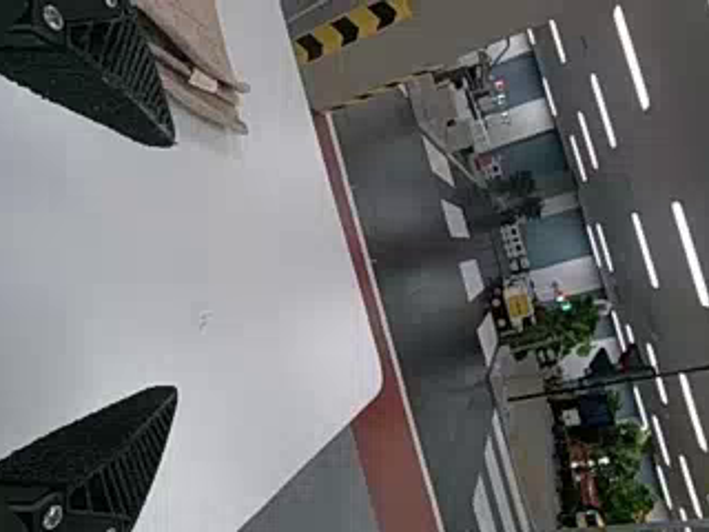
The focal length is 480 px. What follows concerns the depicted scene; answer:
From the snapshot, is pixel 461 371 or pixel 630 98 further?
pixel 630 98

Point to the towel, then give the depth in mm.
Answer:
(191, 52), 395 mm

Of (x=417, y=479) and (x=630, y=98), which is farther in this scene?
(x=630, y=98)

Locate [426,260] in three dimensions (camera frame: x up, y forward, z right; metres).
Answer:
(0.058, 5.007, 0.750)

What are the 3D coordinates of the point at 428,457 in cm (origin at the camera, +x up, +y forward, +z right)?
(-133.4, 333.3, 51.6)

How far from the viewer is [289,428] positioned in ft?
1.349

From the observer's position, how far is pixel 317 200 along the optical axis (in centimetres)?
59.9

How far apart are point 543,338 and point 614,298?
5.284 m

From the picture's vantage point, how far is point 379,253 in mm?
3527

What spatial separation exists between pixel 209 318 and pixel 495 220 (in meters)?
14.835

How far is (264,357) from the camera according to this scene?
0.407m

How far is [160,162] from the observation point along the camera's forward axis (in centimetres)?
35.8

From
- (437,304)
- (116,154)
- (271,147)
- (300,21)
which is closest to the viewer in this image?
(116,154)

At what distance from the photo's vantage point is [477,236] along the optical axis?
9583 millimetres

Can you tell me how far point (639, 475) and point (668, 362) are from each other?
5.286 m

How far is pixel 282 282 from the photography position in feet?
1.540

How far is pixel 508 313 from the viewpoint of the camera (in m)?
8.583

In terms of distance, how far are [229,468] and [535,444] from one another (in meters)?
9.264
